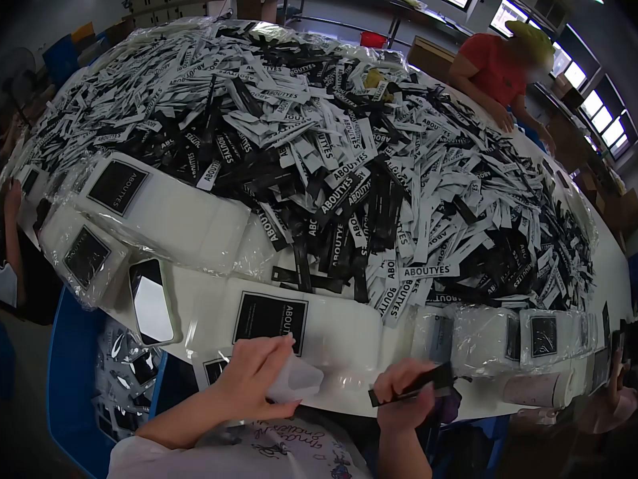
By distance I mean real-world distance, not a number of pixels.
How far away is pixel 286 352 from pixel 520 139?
121.9cm

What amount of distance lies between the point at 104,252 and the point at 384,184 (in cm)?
52.2

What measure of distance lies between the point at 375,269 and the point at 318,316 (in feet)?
0.445

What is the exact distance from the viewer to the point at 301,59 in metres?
0.570

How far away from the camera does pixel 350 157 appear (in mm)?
423

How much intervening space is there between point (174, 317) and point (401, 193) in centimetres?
45.8

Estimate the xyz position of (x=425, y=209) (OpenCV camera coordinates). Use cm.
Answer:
(19.9, -5.6, 42.4)

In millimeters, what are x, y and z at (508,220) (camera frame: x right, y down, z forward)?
(390, -39, 392)

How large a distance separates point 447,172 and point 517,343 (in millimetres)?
382

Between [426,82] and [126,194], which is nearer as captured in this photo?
[126,194]

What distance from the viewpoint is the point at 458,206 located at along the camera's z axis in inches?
16.60

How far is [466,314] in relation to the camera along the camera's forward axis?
35.8 centimetres

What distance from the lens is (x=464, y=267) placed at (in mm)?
388

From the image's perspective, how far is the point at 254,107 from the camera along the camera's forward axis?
0.429 metres

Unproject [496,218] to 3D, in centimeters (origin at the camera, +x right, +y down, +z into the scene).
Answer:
(36.0, -4.3, 39.8)

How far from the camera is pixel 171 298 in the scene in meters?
0.355

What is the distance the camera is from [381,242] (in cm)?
41.7

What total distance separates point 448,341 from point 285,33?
1098 mm

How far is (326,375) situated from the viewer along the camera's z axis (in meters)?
0.329
